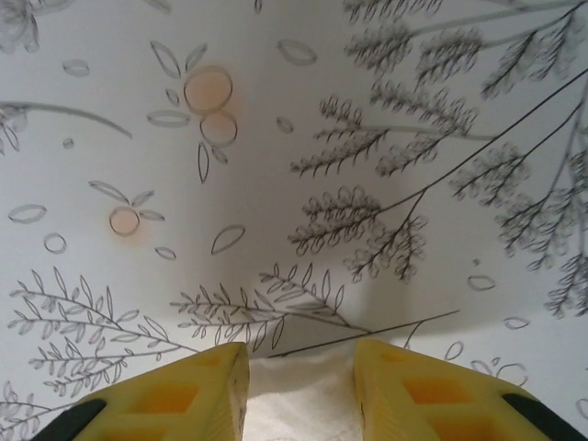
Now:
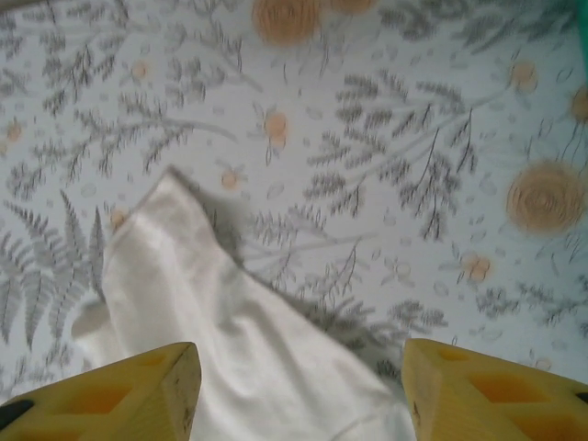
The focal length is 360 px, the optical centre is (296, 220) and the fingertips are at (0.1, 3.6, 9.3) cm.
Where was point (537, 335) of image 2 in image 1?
out of view
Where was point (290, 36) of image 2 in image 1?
out of view
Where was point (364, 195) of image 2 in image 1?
[423, 231]
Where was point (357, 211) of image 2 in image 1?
[411, 267]
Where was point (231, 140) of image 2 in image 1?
[118, 131]
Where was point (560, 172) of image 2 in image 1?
out of view
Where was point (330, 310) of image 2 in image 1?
out of view
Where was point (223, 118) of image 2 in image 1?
[92, 87]
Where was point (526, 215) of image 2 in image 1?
out of view
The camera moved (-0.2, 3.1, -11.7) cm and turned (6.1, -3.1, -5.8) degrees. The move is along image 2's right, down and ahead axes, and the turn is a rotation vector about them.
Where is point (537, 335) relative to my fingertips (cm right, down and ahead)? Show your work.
Match in image 1: out of view, so can't triangulate
Depth ≈ 20.0 cm
Right of the camera ≈ 13.6 cm
Down from the camera ≈ 6.5 cm
From the fingertips = (right, down, depth) - fingertips = (13.6, 6.5, 20.0) - (0.1, 3.6, 9.3) = (13.5, 2.9, 10.7) cm
Between the fingers? no
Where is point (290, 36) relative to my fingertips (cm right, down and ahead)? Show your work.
Match in image 1: out of view, so can't triangulate
Depth ≈ 20.8 cm
Right of the camera = (x - centre x) · depth / focal length = (290 - 296) · 20.8 / 360 = -0.3 cm
Down from the camera = (y - centre y) · depth / focal length = (36 - 220) · 20.8 / 360 = -10.6 cm
From the fingertips = (right, down, depth) - fingertips = (-0.3, -10.6, 20.8) - (0.1, 3.6, 9.3) = (-0.4, -14.2, 11.5) cm
Between the fingers? no
